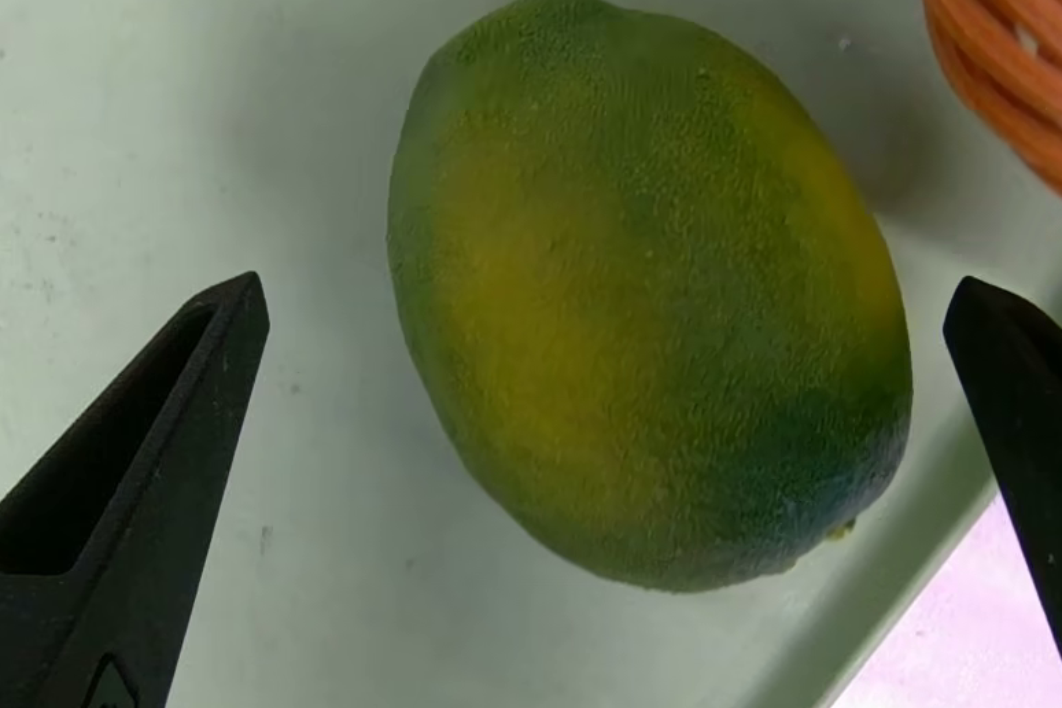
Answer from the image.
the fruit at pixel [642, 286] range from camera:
3.9in.
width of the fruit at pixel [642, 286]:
2.3in.
